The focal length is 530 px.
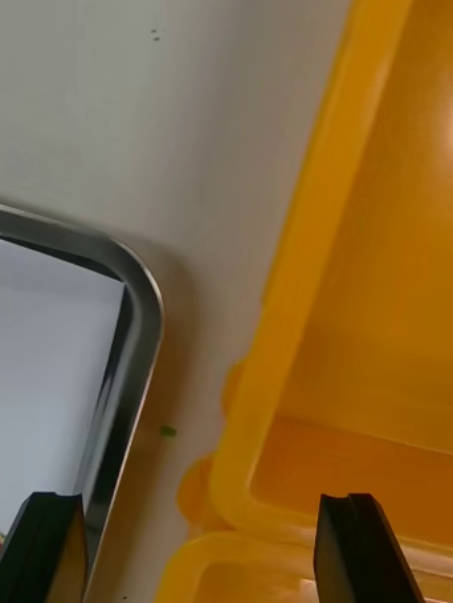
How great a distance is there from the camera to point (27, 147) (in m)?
0.229

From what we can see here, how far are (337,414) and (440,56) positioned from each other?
0.578 ft

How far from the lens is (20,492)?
0.924 ft

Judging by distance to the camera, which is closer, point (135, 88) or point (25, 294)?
point (135, 88)

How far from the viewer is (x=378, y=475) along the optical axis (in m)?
0.253

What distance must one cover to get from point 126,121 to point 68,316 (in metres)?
0.096

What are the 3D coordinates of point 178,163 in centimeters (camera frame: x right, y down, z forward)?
(-2.2, -6.3, 23.5)

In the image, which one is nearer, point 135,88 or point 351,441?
point 135,88

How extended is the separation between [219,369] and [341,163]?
13.2cm

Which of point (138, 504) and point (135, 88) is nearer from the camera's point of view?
point (135, 88)

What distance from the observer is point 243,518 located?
21.4cm

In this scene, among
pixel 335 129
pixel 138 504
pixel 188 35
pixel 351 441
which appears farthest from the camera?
pixel 138 504

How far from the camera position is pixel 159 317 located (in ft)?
0.748

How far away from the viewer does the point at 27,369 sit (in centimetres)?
25.8

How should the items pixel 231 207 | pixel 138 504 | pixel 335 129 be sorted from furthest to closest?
1. pixel 138 504
2. pixel 231 207
3. pixel 335 129

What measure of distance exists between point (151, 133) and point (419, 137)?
121 mm

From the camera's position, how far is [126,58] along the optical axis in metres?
0.219

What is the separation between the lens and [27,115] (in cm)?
22.5

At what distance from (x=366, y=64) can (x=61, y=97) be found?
0.440 ft

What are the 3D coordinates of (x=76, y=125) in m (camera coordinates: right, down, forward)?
(-0.068, -0.080, 0.227)

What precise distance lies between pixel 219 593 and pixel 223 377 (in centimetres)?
13.2

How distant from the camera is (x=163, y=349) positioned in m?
0.265

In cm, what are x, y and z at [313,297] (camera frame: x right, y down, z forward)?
(3.0, -0.2, 18.7)
